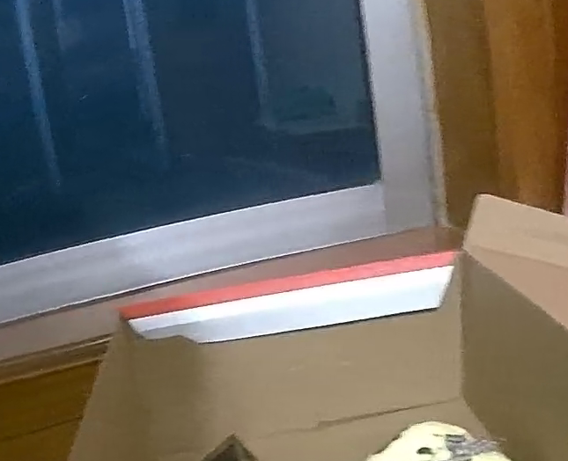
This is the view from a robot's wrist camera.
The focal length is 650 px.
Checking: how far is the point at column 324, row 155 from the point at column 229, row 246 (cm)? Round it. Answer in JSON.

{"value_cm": 11}

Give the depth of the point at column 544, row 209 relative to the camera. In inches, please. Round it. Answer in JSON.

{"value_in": 18}

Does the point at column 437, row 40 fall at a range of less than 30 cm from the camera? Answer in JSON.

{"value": false}

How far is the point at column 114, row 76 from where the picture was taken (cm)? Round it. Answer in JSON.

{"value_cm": 52}

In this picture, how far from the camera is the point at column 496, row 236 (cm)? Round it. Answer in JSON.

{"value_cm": 45}

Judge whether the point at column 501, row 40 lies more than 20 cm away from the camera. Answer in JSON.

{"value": true}

